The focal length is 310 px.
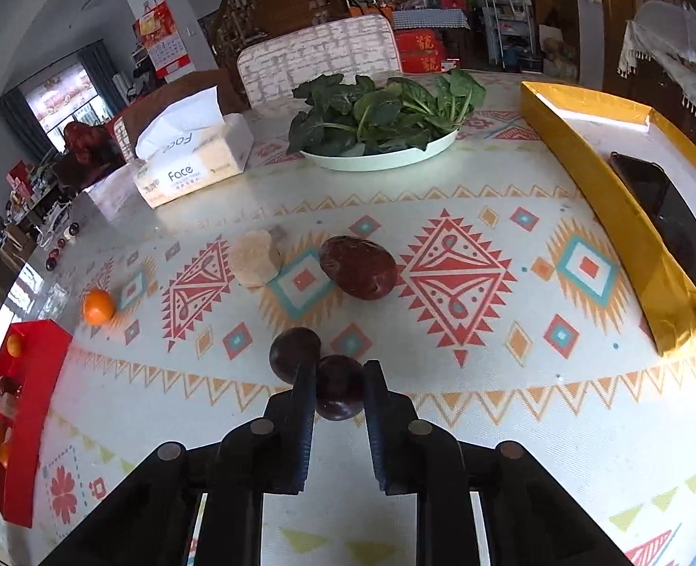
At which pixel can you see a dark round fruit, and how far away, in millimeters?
[340,387], 114 millimeters

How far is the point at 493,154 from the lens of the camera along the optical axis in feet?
0.770

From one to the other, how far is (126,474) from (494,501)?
0.204m

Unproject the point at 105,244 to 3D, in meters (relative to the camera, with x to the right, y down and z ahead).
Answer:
(-0.342, -0.057, 0.327)

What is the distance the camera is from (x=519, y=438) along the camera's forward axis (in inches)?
4.18

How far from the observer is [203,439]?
13.8cm

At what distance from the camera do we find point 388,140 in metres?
0.223

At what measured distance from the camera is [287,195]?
0.259 meters

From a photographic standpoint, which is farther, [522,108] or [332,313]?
[522,108]

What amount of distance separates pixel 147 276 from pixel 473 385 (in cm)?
28.0

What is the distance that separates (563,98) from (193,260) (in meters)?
0.435

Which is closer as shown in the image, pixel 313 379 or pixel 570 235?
pixel 313 379

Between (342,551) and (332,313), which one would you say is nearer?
(342,551)

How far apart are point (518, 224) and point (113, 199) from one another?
0.634 m

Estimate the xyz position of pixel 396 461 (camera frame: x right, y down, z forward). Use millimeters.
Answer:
(13, 45, 67)

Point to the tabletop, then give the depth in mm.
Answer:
(488, 368), 131 mm

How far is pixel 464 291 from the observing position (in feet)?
0.524

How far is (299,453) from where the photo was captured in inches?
2.76

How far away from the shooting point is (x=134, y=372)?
0.580ft
